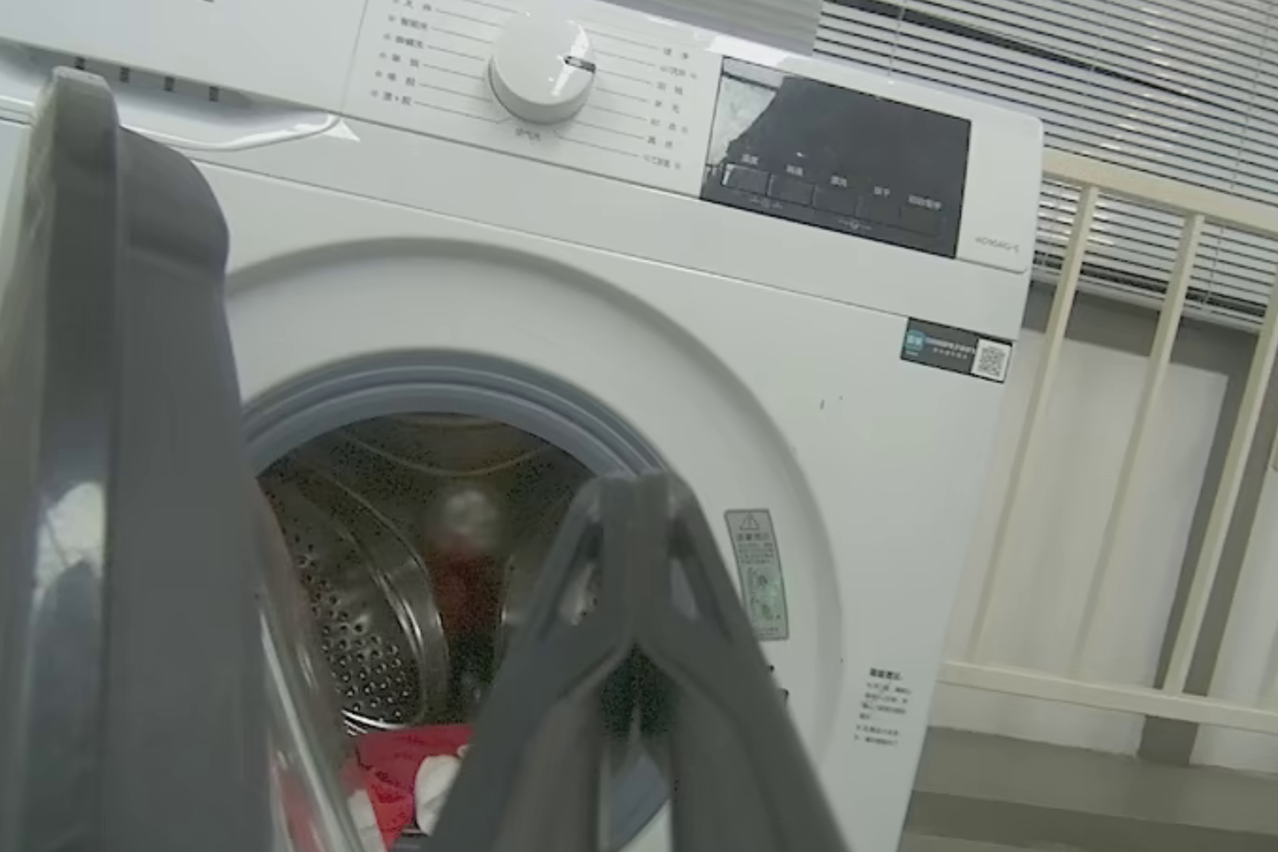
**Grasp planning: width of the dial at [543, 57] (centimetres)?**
5.3 centimetres.

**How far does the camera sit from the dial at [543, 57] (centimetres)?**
46.8 centimetres.

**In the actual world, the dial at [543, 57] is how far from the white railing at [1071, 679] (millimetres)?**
1575 millimetres.

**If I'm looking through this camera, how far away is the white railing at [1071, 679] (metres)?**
1.644 metres.

